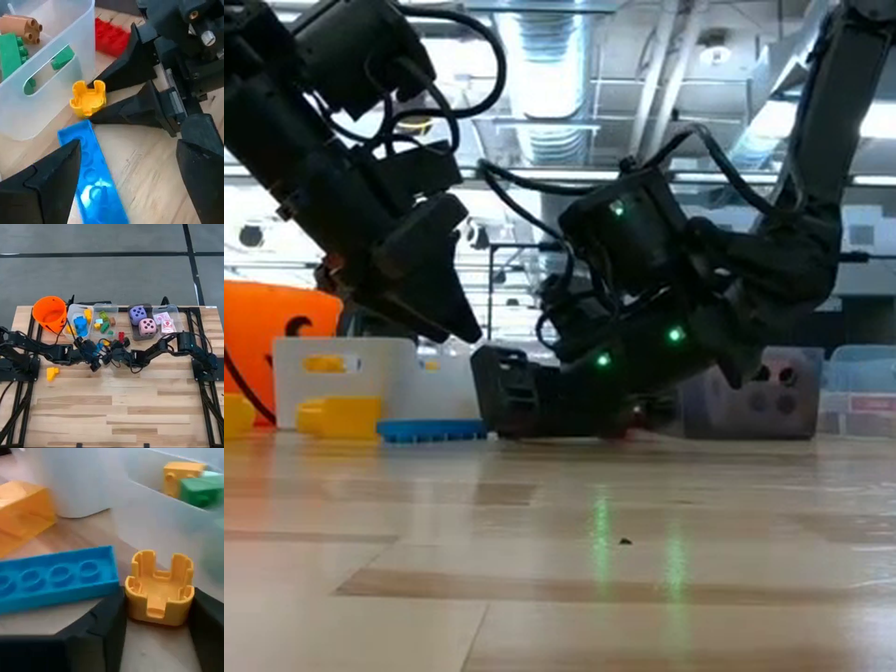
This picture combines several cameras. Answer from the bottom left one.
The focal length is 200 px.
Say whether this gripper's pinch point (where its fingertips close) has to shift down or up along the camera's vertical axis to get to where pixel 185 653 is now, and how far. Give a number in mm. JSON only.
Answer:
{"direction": "down", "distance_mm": 22}

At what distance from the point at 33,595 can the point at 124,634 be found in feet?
0.167

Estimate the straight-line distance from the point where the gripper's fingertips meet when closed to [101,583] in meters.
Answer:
0.031

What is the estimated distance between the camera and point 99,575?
0.373 ft

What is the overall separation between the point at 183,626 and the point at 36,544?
0.384ft

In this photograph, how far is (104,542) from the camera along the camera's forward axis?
0.492 feet

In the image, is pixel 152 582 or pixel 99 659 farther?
pixel 152 582

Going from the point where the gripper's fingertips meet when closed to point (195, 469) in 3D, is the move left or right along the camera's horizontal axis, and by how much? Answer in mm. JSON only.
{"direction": "right", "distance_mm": 40}

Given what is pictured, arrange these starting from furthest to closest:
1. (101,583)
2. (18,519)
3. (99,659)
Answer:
(18,519)
(101,583)
(99,659)

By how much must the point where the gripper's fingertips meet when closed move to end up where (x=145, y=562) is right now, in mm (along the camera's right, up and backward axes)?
(-7, 18, -2)

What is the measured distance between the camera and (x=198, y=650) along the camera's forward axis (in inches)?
3.27

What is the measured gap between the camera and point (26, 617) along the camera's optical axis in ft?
0.365

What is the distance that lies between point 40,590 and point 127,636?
0.052 m

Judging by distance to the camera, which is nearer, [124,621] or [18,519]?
[124,621]

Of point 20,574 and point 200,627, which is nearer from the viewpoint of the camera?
point 200,627

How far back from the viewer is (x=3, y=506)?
0.141m

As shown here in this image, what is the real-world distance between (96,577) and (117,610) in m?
0.038

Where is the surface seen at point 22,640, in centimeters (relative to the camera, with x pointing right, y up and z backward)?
(-1.6, -1.4, -3.7)

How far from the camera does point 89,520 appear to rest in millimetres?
173

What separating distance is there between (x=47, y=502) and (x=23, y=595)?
0.084 meters

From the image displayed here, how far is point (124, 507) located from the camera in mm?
133

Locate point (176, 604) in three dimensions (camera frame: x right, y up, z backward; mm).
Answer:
(28, -19, -84)

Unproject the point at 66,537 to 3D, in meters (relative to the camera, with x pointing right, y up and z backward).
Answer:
(-0.033, 0.017, -0.159)

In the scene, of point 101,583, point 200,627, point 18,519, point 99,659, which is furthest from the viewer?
point 18,519

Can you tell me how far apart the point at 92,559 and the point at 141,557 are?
0.031 meters

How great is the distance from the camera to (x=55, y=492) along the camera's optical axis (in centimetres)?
17.0

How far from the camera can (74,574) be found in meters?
0.116
